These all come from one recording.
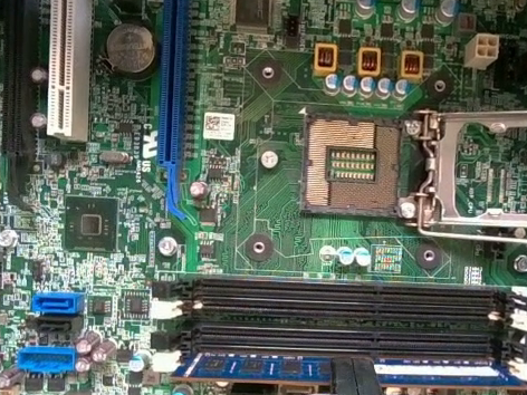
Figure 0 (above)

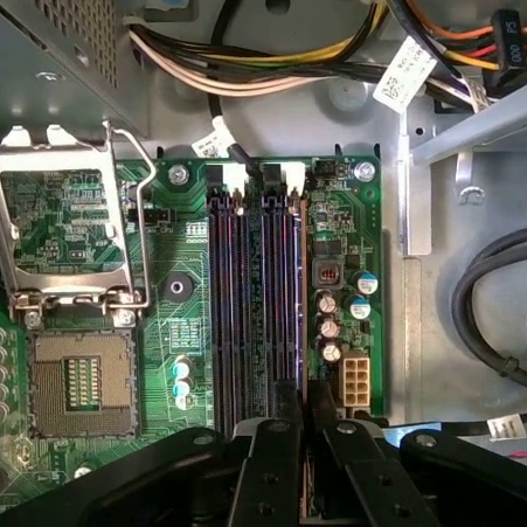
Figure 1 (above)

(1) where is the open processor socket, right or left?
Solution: left
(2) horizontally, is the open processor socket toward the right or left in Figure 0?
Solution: right
